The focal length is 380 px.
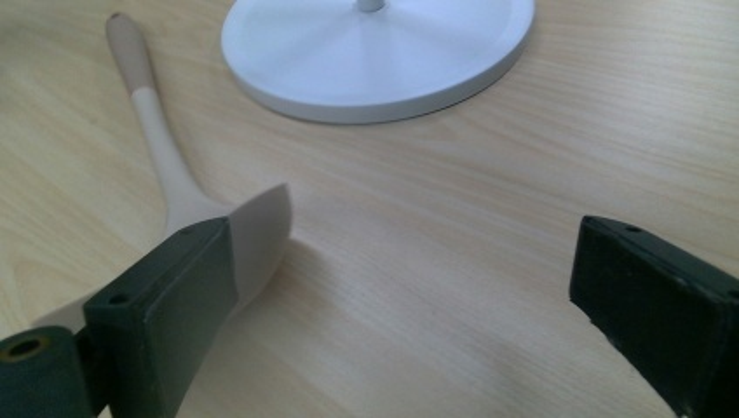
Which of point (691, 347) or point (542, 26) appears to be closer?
point (691, 347)

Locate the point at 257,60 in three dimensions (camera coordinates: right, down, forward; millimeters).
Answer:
(-69, -93, 234)

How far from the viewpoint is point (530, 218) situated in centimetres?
16.1

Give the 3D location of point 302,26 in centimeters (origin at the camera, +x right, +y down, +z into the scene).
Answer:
(-4.4, -12.2, 25.0)

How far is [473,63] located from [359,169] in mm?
88

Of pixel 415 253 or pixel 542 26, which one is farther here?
pixel 542 26

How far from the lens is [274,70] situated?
0.741ft

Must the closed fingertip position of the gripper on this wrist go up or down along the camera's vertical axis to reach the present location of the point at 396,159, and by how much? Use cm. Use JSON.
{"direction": "up", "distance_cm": 3.3}

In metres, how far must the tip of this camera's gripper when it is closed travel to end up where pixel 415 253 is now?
0.049

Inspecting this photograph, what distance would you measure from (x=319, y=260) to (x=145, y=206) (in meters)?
0.100

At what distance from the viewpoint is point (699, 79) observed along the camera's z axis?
192mm

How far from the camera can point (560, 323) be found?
0.136 m

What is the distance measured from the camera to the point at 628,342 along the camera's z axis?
0.078 meters

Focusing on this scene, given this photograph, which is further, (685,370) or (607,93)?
(607,93)

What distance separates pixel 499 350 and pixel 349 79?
157 mm

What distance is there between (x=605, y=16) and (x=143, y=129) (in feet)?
0.921

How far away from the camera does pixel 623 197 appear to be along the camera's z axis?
0.161m

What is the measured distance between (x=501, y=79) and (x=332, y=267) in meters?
0.142

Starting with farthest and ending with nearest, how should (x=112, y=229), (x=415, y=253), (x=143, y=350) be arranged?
(x=112, y=229) → (x=415, y=253) → (x=143, y=350)

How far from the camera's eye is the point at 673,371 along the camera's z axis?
2.70 inches

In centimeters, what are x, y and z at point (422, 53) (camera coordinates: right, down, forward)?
(3.2, -9.1, 21.8)

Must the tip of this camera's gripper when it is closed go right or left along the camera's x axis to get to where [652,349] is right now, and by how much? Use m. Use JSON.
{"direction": "right", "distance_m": 0.046}

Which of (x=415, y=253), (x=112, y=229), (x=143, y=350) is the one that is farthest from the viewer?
(x=112, y=229)

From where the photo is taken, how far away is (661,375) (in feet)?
0.233

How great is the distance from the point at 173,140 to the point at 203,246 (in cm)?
15.4

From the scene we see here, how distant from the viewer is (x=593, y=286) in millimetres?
87

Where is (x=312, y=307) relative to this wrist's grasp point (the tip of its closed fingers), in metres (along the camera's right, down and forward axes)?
(-0.031, 0.031, 0.039)
